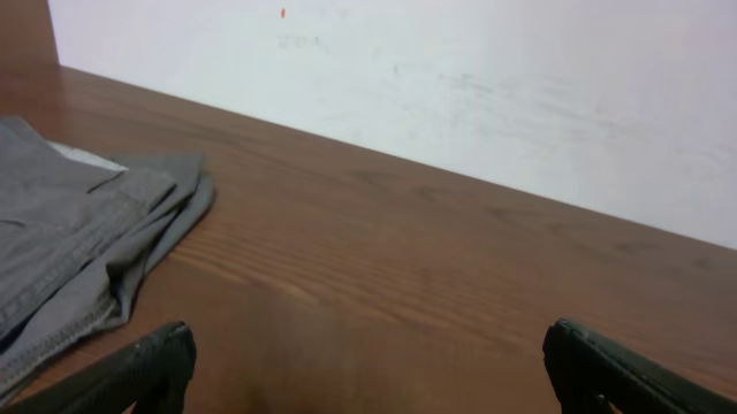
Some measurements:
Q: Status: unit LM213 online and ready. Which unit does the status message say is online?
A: The status message says unit LM213 is online.
Q: What depth does the camera see the spot at column 143, row 288 at? No need to be exact.
A: roughly 29 centimetres
Q: What is the true 3D distance from the point at column 81, row 253 to the white wall at column 461, row 92? No need to be exact.
A: roughly 50 centimetres
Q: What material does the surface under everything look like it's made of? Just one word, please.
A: Wood
Q: Let me know whether the spot at column 196, row 93 is farther from the camera than 26 centimetres. Write 1 for yes and 0 for no.
A: 1
Q: Find which of the point at column 81, row 253 and the white wall at column 461, row 92 lies farther from the camera.
A: the white wall
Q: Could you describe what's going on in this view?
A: A piece of grey fabric, possibly a garment, lies on a brown wood-grain surface at the left. Behind the surface is a plain white wall with a few faint marks. Two dark gripper fingers poke in from the bottom corners, and nothing is held between them.
